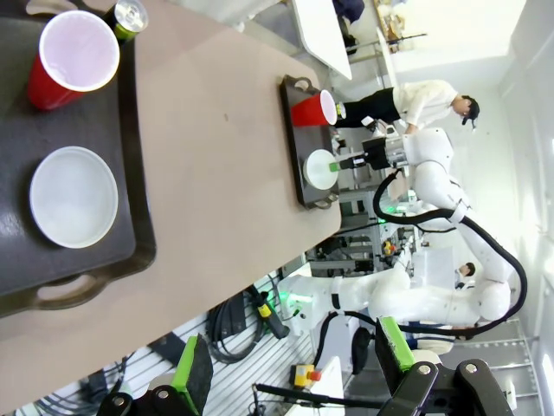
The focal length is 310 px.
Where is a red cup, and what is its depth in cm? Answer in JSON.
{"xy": [316, 110], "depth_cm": 85.5}
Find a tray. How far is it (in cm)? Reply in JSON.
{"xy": [305, 140], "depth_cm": 93.1}
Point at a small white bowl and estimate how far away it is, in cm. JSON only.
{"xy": [74, 198], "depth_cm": 33.8}
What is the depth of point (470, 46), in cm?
335.3
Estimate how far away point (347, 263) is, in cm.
265.4
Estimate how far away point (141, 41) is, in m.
0.44
